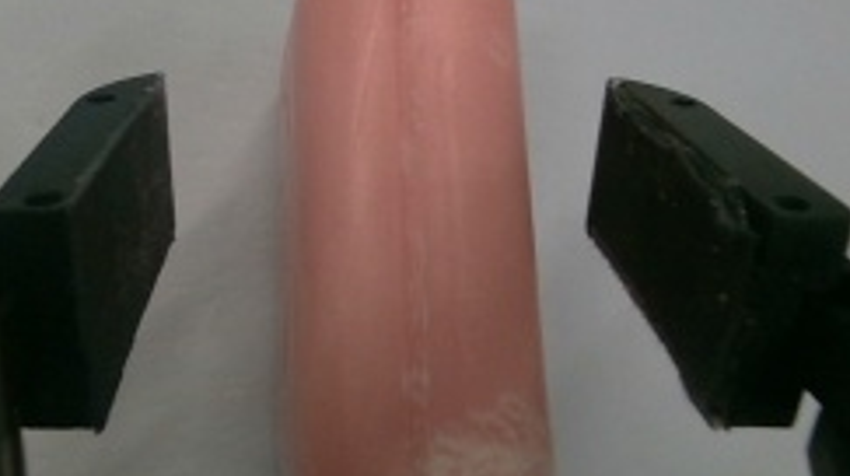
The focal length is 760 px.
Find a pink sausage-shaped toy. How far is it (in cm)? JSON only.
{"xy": [414, 400], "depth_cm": 8.0}
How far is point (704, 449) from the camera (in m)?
0.134
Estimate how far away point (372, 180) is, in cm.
8.7
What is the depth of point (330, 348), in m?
0.084
